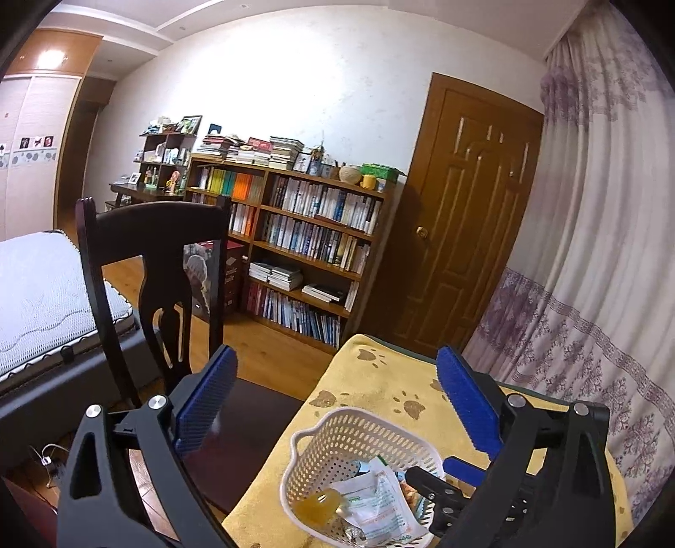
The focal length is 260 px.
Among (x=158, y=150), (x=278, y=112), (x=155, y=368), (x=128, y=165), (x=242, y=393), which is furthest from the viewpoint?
(x=128, y=165)

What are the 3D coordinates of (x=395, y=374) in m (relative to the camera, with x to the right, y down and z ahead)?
(0.118, 0.191, 0.469)

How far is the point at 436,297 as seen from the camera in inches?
66.06

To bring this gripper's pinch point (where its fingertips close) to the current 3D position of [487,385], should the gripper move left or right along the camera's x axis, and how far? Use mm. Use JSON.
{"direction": "right", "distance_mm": 55}

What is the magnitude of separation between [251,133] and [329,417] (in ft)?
6.979

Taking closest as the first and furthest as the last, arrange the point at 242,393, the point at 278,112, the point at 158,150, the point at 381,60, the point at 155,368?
1. the point at 242,393
2. the point at 155,368
3. the point at 381,60
4. the point at 278,112
5. the point at 158,150

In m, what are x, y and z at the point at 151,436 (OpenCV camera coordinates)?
(-0.052, 0.045, 0.049)

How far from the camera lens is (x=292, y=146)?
1.494 meters

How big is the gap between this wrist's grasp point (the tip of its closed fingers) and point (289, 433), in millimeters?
249

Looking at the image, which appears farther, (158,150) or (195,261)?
(158,150)

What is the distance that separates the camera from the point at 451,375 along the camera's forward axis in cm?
9.5

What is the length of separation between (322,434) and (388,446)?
0.088 meters

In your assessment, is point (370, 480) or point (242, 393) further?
point (242, 393)

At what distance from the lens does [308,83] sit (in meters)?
1.590

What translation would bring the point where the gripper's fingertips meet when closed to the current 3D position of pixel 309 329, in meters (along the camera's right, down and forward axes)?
(-0.181, 0.341, 1.669)

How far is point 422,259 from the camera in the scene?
1653 mm

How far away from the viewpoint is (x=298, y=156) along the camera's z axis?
1.554 meters

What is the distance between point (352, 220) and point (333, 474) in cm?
144.7

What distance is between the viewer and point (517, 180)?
1331 mm

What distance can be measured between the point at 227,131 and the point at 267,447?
7.430ft

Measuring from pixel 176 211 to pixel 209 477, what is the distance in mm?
594

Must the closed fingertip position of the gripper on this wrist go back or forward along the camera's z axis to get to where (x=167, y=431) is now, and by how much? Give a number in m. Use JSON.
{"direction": "back", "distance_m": 0.073}

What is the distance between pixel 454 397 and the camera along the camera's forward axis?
0.296ft

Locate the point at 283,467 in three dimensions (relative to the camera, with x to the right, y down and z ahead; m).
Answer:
(-0.060, 0.225, 0.241)

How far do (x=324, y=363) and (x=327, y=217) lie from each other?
94.1cm

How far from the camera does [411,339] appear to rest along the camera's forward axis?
70.61 inches

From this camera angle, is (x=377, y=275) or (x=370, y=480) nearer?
(x=370, y=480)
